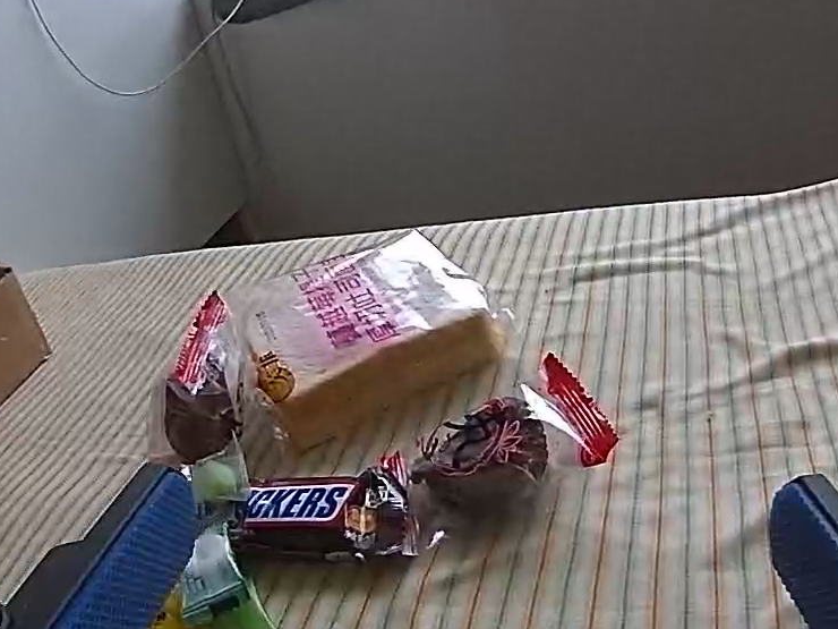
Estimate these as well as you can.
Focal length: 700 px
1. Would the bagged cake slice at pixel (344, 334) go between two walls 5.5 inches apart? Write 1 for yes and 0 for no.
1
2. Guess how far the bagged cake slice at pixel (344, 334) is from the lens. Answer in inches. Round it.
12
